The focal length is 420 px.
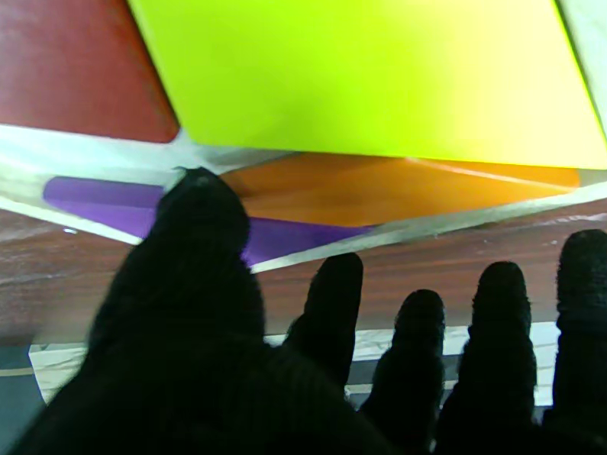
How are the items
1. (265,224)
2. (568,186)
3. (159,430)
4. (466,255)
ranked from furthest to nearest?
(466,255)
(265,224)
(568,186)
(159,430)

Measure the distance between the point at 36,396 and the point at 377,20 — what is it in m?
0.699

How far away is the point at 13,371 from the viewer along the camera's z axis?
629 mm

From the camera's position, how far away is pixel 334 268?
136 millimetres

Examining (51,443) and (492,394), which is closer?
(51,443)

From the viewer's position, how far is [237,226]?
0.314 ft

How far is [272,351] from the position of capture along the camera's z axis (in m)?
0.067

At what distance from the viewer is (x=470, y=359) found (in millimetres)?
116

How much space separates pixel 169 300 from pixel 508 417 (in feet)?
0.288

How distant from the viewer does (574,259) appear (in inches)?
4.16

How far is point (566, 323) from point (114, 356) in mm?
103

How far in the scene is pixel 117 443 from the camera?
0.053 metres

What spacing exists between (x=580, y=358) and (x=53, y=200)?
0.483 ft

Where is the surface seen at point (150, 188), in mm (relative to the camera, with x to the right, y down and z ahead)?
(-44, -11, 130)

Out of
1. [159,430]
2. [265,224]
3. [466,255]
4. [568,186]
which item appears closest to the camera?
[159,430]

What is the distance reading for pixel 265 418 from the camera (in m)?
0.057

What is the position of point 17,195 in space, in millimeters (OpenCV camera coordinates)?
(-79, -9, 129)

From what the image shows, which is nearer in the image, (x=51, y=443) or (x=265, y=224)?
(x=51, y=443)

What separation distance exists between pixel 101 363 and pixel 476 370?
9.4 cm

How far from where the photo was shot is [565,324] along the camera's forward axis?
100mm

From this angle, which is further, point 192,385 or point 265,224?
point 265,224

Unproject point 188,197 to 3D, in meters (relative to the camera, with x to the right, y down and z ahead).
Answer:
(-0.024, -0.007, 0.097)

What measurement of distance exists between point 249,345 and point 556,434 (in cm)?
7.0
